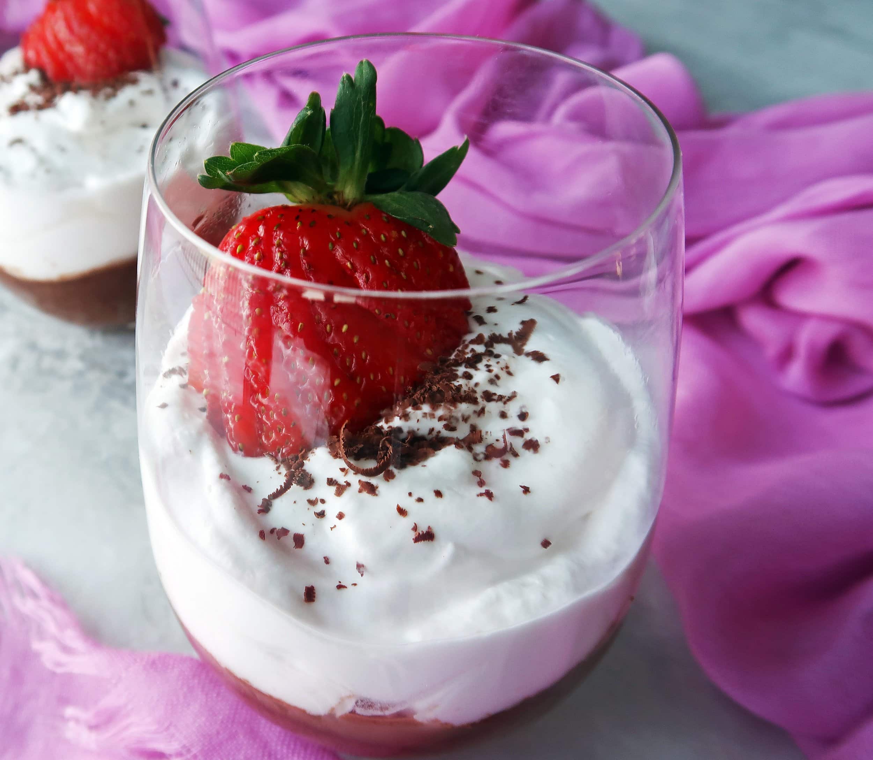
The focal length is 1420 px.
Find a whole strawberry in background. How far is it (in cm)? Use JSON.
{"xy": [332, 242], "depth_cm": 19.1}
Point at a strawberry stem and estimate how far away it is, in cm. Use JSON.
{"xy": [346, 163], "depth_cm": 19.8}
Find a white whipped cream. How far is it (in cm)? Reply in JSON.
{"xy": [409, 589], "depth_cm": 17.5}
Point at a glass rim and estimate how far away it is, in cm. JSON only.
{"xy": [421, 294], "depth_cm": 16.3}
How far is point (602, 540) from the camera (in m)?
0.186
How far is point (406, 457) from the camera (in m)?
0.182
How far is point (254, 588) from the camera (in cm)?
17.7
